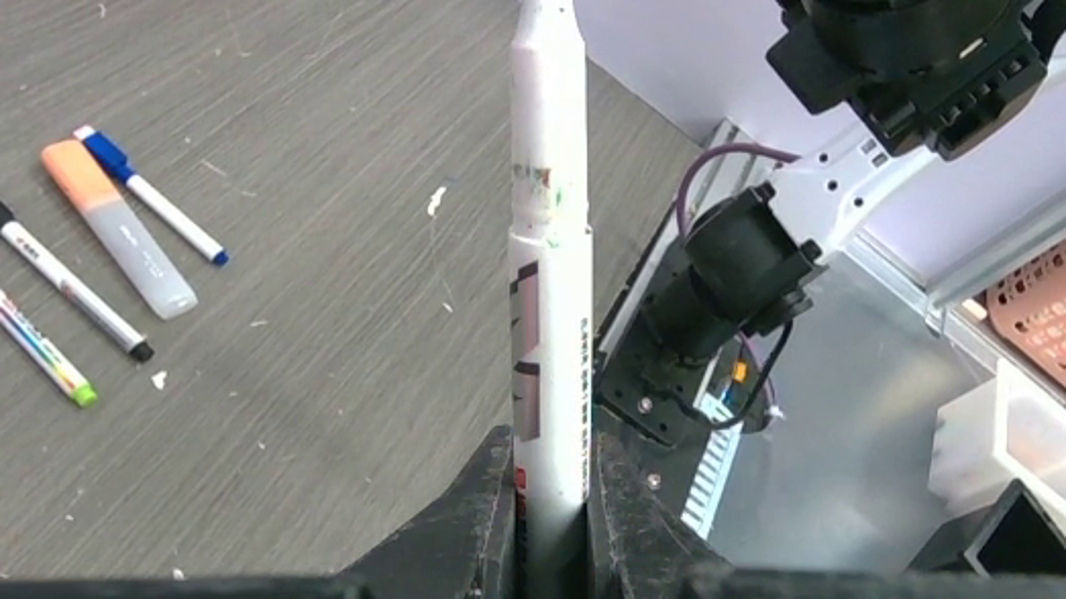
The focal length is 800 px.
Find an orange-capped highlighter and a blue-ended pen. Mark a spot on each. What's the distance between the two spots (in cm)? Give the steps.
Orange-capped highlighter: pixel (66, 157), depth: about 43.5 cm
Blue-ended pen: pixel (107, 155), depth: about 45.3 cm
Difference across the image: about 1.4 cm
Depth difference = 45.3 - 43.5 = 1.8 cm
Distance = sqrt(difference across the image^2 + depth difference^2) = sqrt(1.4^2 + 1.8^2) = 2.3 cm
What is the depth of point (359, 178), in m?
0.55
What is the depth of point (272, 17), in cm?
58.7
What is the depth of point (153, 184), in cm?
47.3
